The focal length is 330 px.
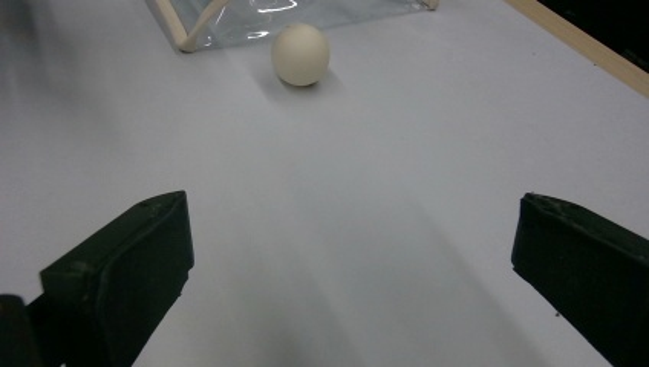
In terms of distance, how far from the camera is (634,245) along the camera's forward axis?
6.6 cm

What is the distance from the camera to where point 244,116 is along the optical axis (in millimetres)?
216

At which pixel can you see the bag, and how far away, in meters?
(253, 19), 0.280 meters

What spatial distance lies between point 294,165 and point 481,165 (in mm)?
122

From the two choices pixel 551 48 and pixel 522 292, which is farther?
pixel 551 48

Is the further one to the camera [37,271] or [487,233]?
[487,233]

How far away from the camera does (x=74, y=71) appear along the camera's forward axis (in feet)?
0.720

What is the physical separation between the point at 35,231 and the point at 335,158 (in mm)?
157

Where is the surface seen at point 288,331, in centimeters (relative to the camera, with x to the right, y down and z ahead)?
(-1.6, 6.6, 14.7)

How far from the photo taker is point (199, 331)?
14.3 cm

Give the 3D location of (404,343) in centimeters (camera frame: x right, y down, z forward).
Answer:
(3.7, 7.3, 15.0)

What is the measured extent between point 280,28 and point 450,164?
0.178 metres

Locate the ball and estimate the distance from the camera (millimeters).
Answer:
(300, 52), 210 millimeters

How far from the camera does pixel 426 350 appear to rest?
0.491 feet

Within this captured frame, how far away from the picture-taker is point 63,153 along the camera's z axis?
0.602ft

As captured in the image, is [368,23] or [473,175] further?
[368,23]

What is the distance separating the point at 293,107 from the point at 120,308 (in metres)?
0.188

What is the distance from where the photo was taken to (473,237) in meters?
0.186

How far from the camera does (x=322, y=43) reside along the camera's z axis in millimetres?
216
